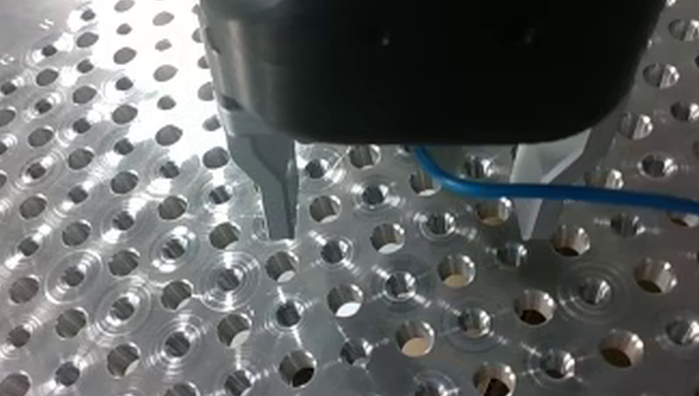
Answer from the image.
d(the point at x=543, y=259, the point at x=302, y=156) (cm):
7.4
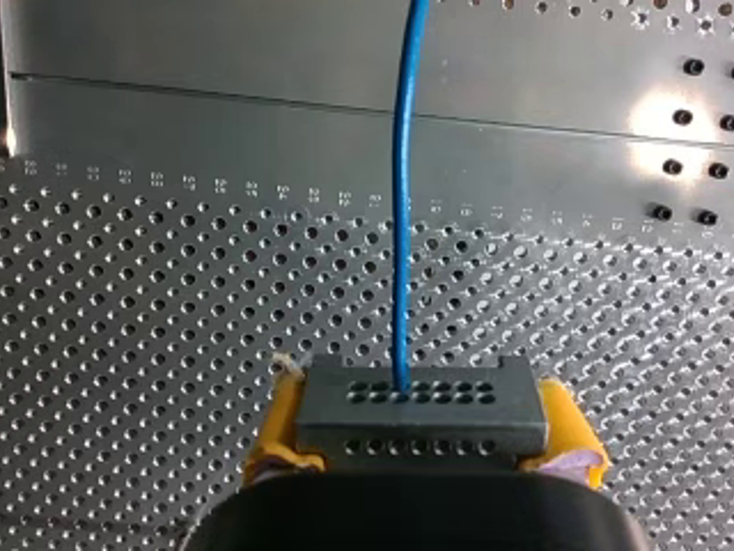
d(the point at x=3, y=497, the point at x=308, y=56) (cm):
39.1
